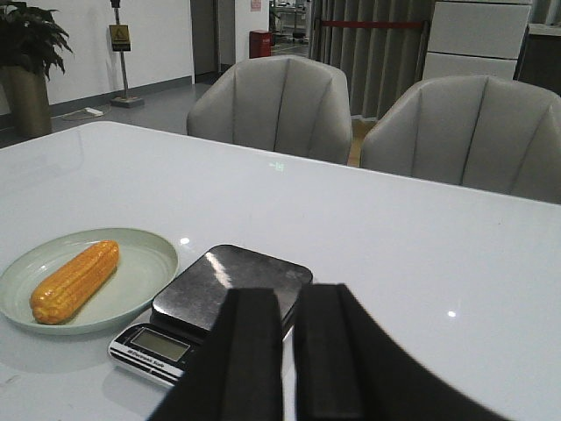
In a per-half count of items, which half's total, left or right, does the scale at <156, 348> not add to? right
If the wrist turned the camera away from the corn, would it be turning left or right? right
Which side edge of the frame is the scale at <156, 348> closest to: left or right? left
